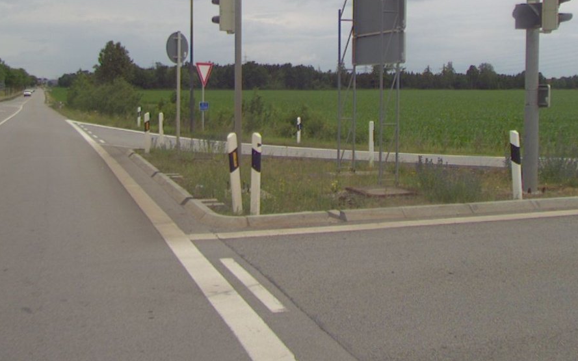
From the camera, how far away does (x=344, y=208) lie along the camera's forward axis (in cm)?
822

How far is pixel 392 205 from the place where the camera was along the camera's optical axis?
8378mm

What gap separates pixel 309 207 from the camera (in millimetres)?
8978

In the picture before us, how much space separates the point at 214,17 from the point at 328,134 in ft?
51.0

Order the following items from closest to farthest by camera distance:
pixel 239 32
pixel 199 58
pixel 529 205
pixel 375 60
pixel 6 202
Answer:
pixel 6 202 < pixel 529 205 < pixel 239 32 < pixel 375 60 < pixel 199 58

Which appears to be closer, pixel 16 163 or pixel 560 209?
pixel 560 209

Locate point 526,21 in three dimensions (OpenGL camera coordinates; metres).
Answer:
(3.64, 2.35, -9.94)

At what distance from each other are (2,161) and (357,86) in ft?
25.5

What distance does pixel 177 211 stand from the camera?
322 inches

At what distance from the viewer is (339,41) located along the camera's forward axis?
43.5 ft

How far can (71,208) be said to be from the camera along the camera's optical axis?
8.23 metres

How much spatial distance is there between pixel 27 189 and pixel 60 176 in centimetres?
169

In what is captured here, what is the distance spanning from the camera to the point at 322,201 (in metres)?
9.25

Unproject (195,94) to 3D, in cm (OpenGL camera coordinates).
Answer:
(-506, 443, -3429)

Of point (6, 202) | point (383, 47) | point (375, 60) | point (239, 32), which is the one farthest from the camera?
point (375, 60)

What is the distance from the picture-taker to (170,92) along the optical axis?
35959 mm

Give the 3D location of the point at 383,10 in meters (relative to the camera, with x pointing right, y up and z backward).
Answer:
(1.72, 2.98, -11.61)

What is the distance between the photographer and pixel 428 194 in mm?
9323

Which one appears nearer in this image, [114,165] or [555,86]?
[555,86]

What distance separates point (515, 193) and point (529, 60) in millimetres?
2130

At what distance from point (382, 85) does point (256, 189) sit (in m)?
3.49

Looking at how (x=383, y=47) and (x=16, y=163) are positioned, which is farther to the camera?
(x=16, y=163)

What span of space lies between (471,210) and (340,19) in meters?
5.89
